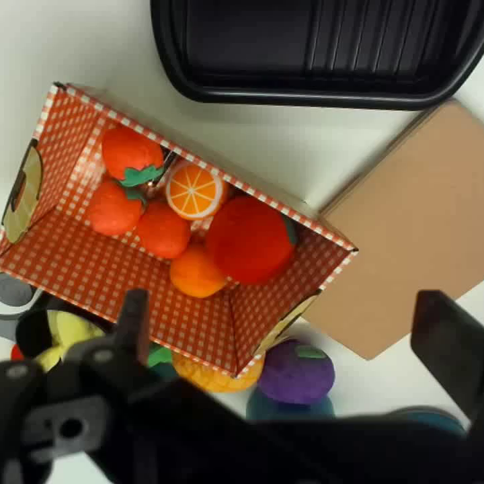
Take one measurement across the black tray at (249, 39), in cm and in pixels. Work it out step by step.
Physical span ≈ 25.1 cm
Edge pixels: (158, 55), (483, 55)
Span in the image = 483 - 158 = 325 px
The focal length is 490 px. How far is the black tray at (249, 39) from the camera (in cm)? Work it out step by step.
Distance from the camera = focal length × physical span / span in the image = 490 × 25.1 / 325 = 37.8 cm
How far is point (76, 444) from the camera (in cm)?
11.6
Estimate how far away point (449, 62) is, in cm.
39.1
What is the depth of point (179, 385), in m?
0.097
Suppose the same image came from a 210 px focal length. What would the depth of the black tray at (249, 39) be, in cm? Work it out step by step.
Distance from the camera = focal length × physical span / span in the image = 210 × 25.1 / 325 = 16.2 cm
